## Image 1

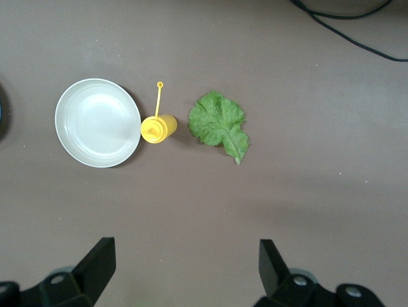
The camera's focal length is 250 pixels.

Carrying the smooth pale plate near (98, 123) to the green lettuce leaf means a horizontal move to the right in the frame.
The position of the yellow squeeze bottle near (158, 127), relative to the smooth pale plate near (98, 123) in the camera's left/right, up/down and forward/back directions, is 6.6 inches right, 1.1 inches down and 5.9 inches back.
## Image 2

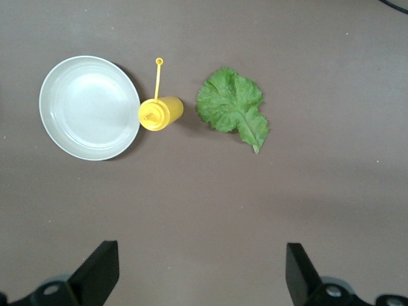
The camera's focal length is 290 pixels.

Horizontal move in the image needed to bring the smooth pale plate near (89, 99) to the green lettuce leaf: right.
